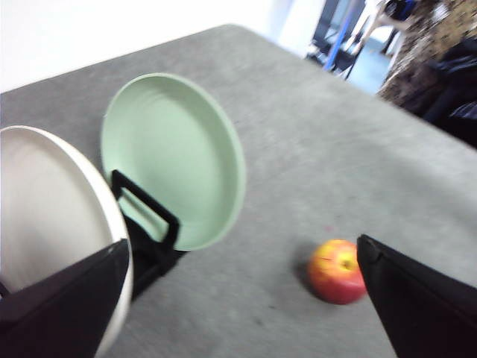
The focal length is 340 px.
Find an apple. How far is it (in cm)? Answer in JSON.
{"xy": [337, 280], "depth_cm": 38.7}
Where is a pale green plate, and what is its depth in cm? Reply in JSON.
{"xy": [168, 136], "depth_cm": 39.7}
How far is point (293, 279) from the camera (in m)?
0.438
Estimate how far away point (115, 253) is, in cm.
11.6
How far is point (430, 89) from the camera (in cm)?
143.5
